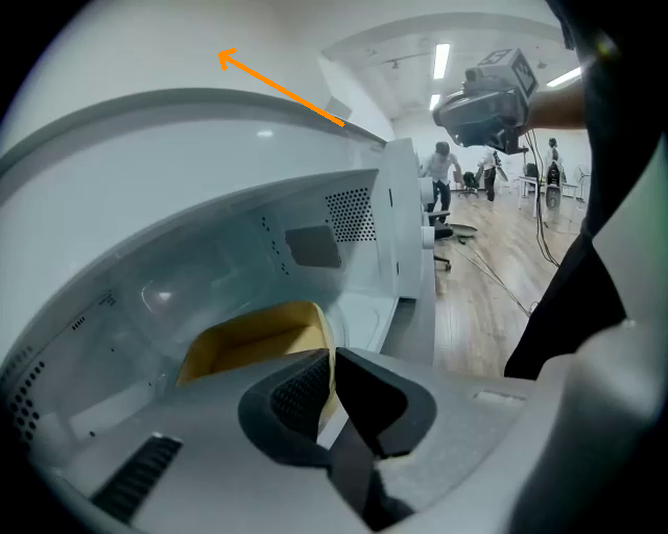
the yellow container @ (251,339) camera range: 16.5 centimeters
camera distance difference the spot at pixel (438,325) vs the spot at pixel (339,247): 71.1 centimeters
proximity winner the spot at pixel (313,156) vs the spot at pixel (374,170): The spot at pixel (313,156)
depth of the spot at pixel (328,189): 18.0 centimeters
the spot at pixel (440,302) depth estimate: 107.8 centimeters
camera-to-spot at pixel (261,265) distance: 32.0 centimeters
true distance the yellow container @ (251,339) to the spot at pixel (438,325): 116.0 centimeters
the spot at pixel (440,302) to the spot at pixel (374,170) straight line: 128.0 centimeters
